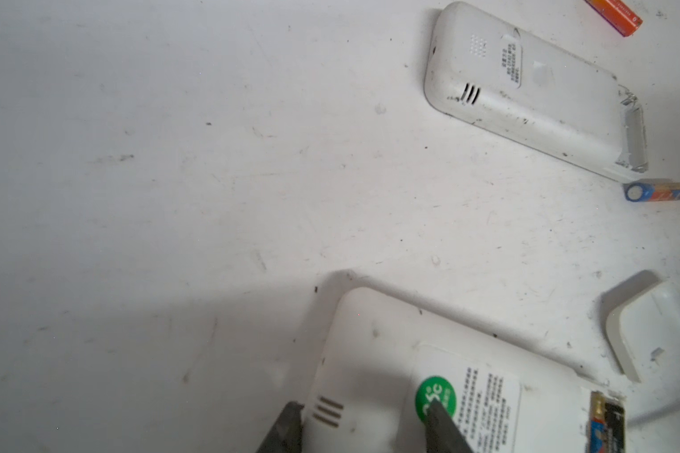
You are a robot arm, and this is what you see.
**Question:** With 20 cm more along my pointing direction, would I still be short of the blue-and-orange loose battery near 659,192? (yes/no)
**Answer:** no

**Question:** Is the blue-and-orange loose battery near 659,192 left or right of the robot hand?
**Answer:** From what I can see, right.

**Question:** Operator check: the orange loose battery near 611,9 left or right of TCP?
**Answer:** Should be right.

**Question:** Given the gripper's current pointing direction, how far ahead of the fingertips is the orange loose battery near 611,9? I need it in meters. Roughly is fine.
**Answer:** About 0.18 m.

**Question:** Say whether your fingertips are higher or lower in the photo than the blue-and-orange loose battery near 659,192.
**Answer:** The fingertips are lower in the photo.

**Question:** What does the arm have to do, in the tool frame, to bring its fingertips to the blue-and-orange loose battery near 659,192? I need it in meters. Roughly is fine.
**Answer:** It's 0.16 m right, 0.04 m up and 0.09 m forward.

